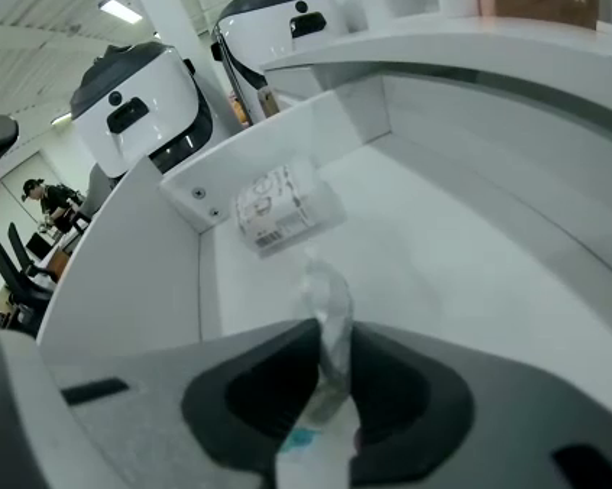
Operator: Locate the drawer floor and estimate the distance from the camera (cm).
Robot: <460, 265>, 12.6cm
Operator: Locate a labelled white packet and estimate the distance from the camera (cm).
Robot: <271, 210>, 17.2cm
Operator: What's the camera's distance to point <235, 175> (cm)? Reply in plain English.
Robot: About 23.5cm.
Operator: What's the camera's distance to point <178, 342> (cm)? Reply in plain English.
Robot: About 15.2cm.
